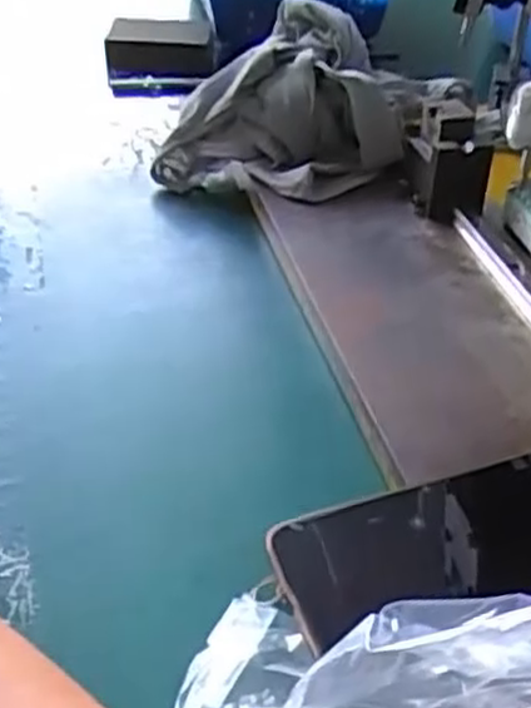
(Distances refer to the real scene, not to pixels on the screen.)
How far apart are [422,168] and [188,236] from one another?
0.561 ft

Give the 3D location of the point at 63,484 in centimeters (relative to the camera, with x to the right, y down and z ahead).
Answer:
(-10.0, 6.5, 44.6)

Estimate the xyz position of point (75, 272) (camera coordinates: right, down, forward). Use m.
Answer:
(-0.125, -0.053, 0.599)

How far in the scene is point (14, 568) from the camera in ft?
1.288

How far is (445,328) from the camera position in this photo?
52.0cm

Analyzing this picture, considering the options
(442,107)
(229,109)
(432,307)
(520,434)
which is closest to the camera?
(520,434)

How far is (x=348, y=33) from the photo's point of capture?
69.1 cm

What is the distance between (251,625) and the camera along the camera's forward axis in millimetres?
354

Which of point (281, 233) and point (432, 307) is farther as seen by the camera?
point (281, 233)

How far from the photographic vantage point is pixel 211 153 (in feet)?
2.218

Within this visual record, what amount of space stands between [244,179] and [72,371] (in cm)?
24.1

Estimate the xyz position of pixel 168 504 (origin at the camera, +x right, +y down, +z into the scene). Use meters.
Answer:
(-0.047, 0.073, 0.434)

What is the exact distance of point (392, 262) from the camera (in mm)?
561

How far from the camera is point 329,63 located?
667mm

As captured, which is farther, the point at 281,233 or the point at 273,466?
the point at 281,233

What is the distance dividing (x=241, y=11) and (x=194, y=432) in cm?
60.2

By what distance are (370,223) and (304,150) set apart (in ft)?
0.354

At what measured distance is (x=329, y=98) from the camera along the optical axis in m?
0.651

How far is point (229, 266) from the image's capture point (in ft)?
1.964

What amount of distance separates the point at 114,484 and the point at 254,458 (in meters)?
0.072

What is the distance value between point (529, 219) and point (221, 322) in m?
0.204

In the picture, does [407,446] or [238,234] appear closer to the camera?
[407,446]

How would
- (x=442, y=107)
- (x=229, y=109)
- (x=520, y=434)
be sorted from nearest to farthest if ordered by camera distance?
1. (x=520, y=434)
2. (x=442, y=107)
3. (x=229, y=109)
